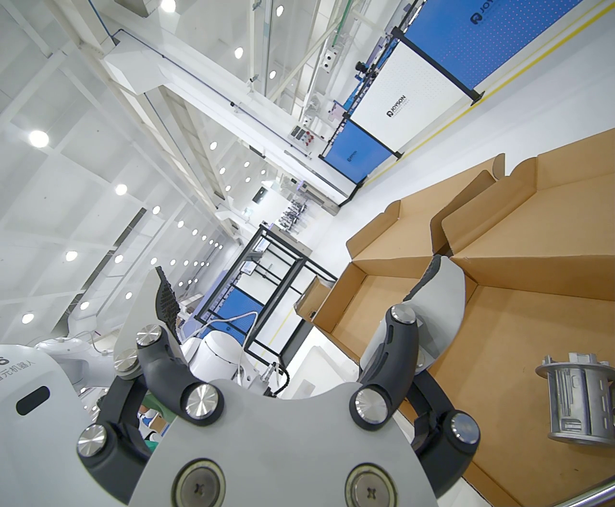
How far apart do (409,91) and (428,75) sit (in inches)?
12.65

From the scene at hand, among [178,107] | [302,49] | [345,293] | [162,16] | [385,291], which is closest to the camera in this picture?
[385,291]

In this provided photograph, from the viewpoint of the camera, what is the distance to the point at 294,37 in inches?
163.54

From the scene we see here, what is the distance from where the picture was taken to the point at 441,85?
263.1 centimetres

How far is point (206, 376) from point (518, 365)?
16.14 inches

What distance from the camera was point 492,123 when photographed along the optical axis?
1.856 metres

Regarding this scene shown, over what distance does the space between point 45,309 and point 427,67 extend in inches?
240.78

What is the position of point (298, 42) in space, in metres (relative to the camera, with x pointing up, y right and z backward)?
(3.913, 0.083, -4.202)

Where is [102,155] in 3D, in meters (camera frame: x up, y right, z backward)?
(1.182, -2.473, -2.890)

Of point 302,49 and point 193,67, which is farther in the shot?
point 302,49

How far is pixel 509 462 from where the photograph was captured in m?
0.186

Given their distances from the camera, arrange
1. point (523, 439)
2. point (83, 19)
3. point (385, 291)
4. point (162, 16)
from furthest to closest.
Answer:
1. point (162, 16)
2. point (83, 19)
3. point (385, 291)
4. point (523, 439)

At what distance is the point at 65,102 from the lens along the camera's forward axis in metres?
2.195

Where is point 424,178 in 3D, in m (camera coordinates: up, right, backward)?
(0.759, 1.440, -2.491)

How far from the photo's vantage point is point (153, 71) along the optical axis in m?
2.342

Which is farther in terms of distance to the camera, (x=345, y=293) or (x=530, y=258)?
(x=345, y=293)

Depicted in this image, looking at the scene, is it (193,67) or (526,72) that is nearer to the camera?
(526,72)

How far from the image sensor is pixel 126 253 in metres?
4.269

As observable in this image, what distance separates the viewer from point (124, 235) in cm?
408.8

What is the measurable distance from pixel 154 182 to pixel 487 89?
16.068 ft

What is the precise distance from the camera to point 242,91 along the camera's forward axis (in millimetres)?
2890

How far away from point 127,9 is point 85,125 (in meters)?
1.303

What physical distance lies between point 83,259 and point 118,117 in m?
2.206
